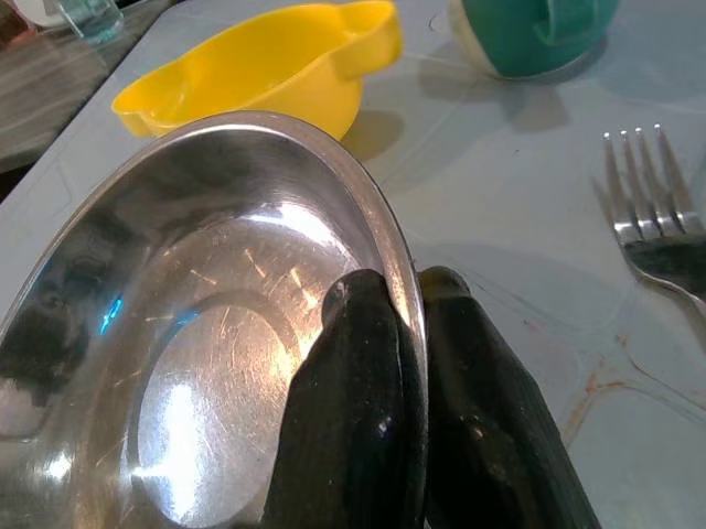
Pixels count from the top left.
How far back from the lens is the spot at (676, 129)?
Depth: 6.3 in.
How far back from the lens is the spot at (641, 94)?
Depth: 7.0 in.
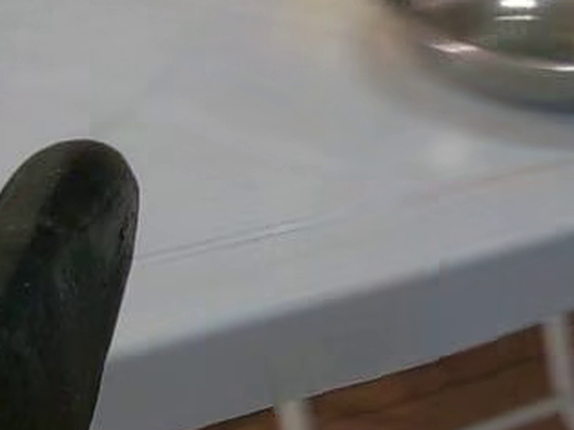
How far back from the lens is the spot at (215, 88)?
Depth: 12.1 in.
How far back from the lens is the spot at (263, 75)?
Depth: 12.4 in.
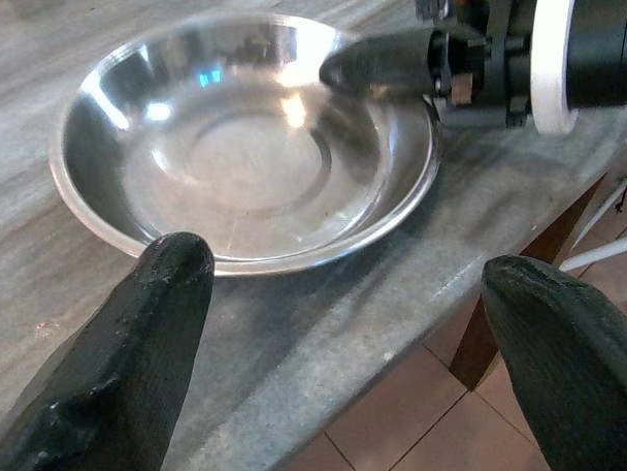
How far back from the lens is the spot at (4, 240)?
Depth: 7.3 in.
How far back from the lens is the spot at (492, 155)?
Depth: 8.2 in.
